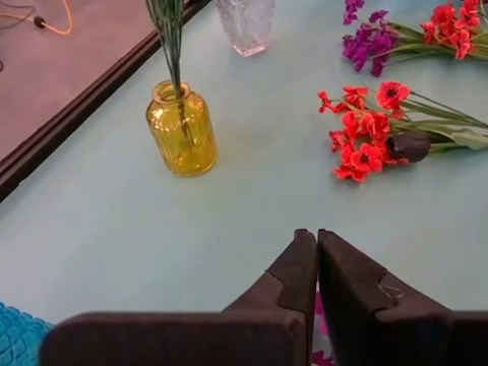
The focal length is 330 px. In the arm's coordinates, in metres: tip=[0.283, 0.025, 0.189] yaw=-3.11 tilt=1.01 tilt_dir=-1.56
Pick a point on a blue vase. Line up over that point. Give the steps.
Blue vase: at (1, 331)
Going straight down, the gripper lands at: (291, 360)
Gap right in the picture ≈ -0.164 m
Gap up in the picture ≈ -0.006 m (as if seen from straight overhead; perspective puts the point's pixel above the landing spot)
Picture right, in the arm's axes = (cos(yaw), sin(yaw)) = (cos(-3.11), sin(-3.11)) = (-1.000, -0.032)
Picture up, in the arm's axes = (-sin(yaw), cos(yaw)) = (0.032, -1.000)
Move = gap right * picture right + gap up * picture up = -0.164 * (-1.000, -0.032) + (-0.006) * (0.032, -1.000) = (0.164, 0.011) m
Goal = tip + move = (0.283, 0.025) + (0.164, 0.011) = (0.447, 0.036) m
Length of the move = sqrt(0.164^2 + 0.011^2) = 0.164 m
Lined up already (within 0.02 m)? 0.164 >= 0.02, so no
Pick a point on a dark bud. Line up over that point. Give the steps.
Dark bud: at (408, 145)
Going straight down, the gripper lands at: (291, 360)
Gap right in the picture ≈ 0.125 m
Gap up in the picture ≈ 0.201 m
Picture right, in the arm's axes = (cos(yaw), sin(yaw)) = (cos(-3.11), sin(-3.11)) = (-1.000, -0.032)
Picture up, in the arm's axes = (-sin(yaw), cos(yaw)) = (0.032, -1.000)
Move = gap right * picture right + gap up * picture up = 0.125 * (-1.000, -0.032) + 0.201 * (0.032, -1.000) = (-0.119, -0.205) m
Goal = tip + move = (0.283, 0.025) + (-0.119, -0.205) = (0.164, -0.180) m
Length of the move = sqrt((-0.119)^2 + (-0.205)^2) = 0.237 m
Lined up already (within 0.02 m)? 0.237 >= 0.02, so no
